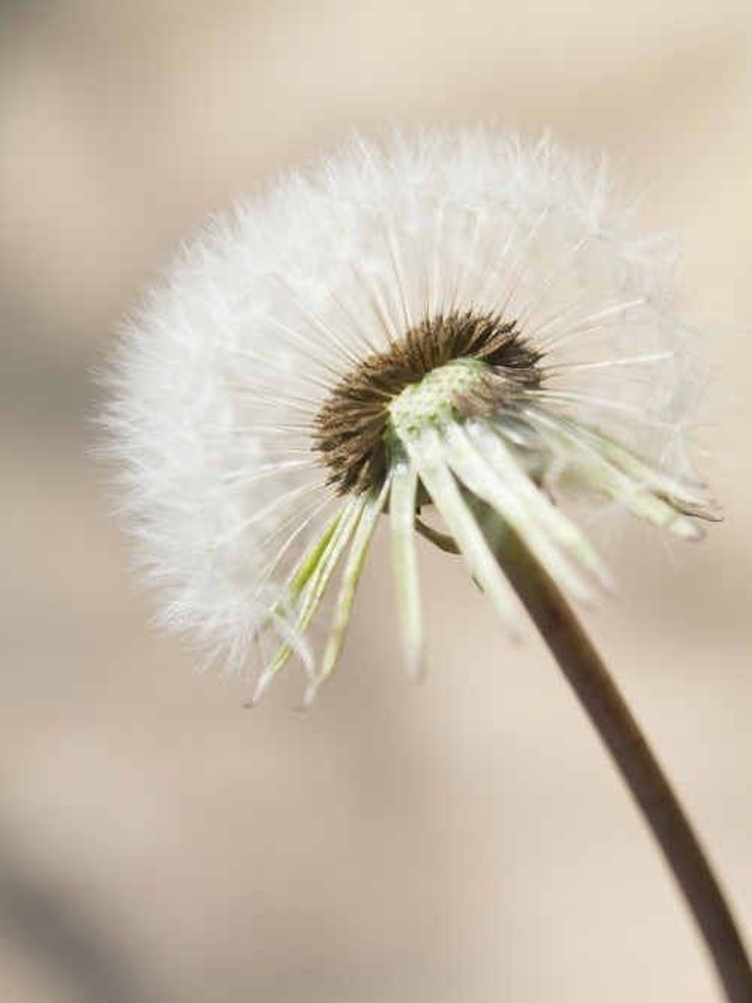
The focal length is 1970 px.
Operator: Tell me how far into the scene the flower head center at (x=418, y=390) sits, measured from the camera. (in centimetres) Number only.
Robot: 13.0
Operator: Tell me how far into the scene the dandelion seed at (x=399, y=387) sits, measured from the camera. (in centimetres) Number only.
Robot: 13.1
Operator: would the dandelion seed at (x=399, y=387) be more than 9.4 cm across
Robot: no
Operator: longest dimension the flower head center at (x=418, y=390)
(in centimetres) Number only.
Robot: 1.5
